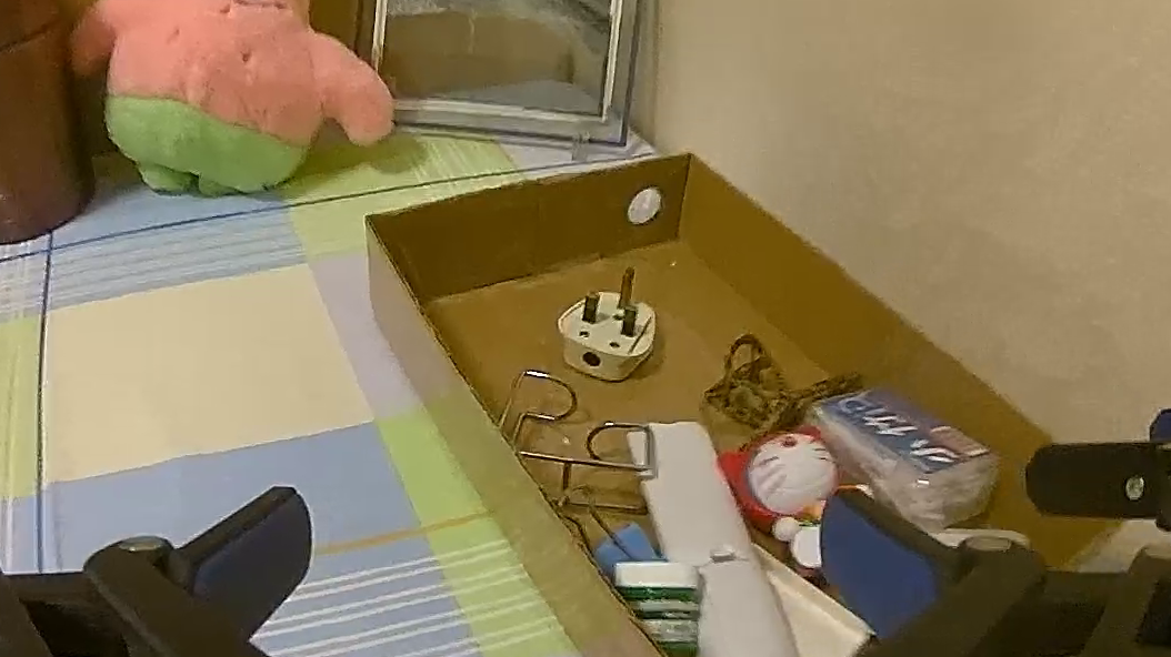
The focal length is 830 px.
> What width must the gripper clear to close on the white plug?
5.6 centimetres
> closest to cam between the tissue packet and the brown flask?
the tissue packet
> Depth reading at the pink star plush?
48.3 centimetres
> Quick check: how far is the long white case at (723, 567) from the white plug at (608, 341)?
14.8 centimetres
> The open cardboard box is how far from the camera?
47.1 centimetres
> Next, the distance between the open cardboard box at (524, 213) and the tissue packet at (908, 457).
24.9 centimetres
